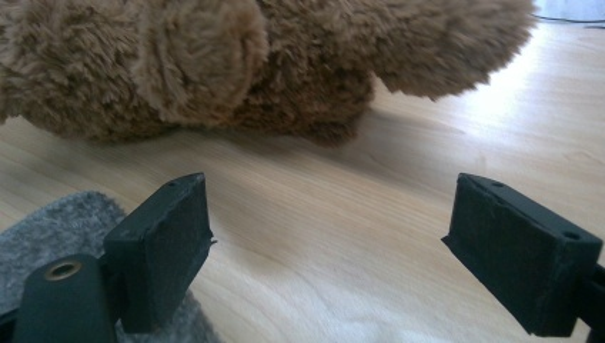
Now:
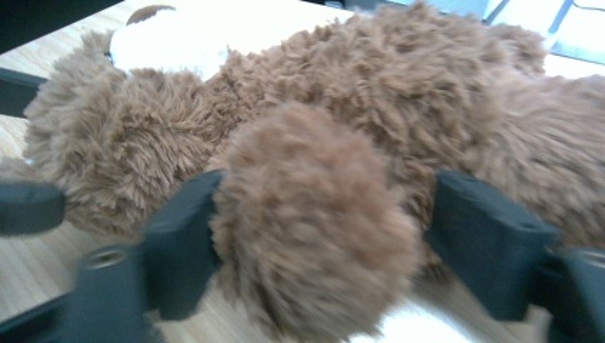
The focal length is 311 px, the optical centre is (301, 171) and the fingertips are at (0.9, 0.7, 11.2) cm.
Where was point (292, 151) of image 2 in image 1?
out of view
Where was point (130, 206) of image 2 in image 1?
[80, 84]
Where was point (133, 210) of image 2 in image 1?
[83, 87]
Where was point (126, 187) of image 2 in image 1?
[76, 64]
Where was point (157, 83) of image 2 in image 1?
out of view
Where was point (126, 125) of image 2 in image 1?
[71, 11]
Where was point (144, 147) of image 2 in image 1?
[88, 31]
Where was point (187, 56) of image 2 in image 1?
out of view
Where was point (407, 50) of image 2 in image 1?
out of view
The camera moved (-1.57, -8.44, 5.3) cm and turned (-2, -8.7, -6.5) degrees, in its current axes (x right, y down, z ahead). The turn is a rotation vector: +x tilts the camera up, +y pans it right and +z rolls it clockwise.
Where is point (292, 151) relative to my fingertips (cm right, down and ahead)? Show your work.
Match in image 1: out of view, so can't triangulate
Depth ≈ 7.4 cm
Right of the camera = (x - centre x) · depth / focal length = (292 - 301) · 7.4 / 311 = -0.2 cm
Down from the camera = (y - centre y) · depth / focal length = (151 - 171) · 7.4 / 311 = -0.5 cm
Offset = (right, down, depth) - fingertips = (-0.2, -0.5, 7.4) - (0.9, 0.7, 11.2) = (-1.1, -1.2, -3.8) cm
If I closed now, would that point be between the fingertips? no
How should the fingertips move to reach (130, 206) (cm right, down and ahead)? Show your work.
Match in image 1: (80, 84)
Lens distortion: small
Corrected for the turn = (80, 84) rotated by (2, 8.7, 6.5) degrees = (153, 60)
Shift in y = 60 - 206 = -146 px
Pixels from centre = 60 - 171 = -111 px
Depth = (focal length · move down - pixels from centre · move ahead) / shift = (311 · (-8.44) - (-111) · 5.3) / (-146) = (-2624.84 - (-588.3)) / (-146) = -2036.54 / (-146) = 13.9 cm
Right of the camera = (x - centre x) · depth / focal length = (130 - 301) · 13.9 / 311 = -7.6 cm
Down from the camera = (y - centre y) · depth / focal length = (206 - 171) · 13.9 / 311 = 1.6 cm
Offset = (right, down, depth) - fingertips = (-7.6, 1.6, 13.9) - (0.9, 0.7, 11.2) = (-8.5, 0.9, 2.7) cm
If I closed now, would that point be between the fingertips? no
